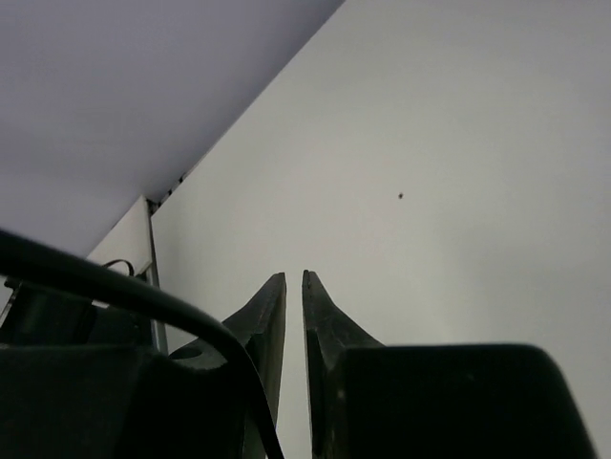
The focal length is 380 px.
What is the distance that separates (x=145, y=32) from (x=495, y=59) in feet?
1.500

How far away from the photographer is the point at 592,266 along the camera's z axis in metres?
0.203

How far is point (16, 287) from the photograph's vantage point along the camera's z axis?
1.198 feet

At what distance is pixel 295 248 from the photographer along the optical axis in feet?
1.178

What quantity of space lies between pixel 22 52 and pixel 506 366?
0.653 m

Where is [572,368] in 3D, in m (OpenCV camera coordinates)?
(0.134, 0.069, 0.189)

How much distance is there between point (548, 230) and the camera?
0.225 meters

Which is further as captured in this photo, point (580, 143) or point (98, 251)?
point (98, 251)

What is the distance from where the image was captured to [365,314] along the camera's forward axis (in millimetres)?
279

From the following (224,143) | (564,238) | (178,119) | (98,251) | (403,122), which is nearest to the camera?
(564,238)

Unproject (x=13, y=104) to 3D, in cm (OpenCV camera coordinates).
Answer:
(-41.1, -17.8, 52.3)

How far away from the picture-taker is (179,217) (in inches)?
21.58

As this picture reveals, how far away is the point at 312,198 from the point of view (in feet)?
1.238

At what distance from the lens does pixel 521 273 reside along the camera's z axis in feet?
0.734

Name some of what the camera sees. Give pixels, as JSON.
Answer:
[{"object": "dark cable", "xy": [143, 293]}]

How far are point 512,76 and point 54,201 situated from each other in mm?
673

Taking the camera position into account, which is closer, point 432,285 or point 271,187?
point 432,285

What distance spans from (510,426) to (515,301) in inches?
8.62
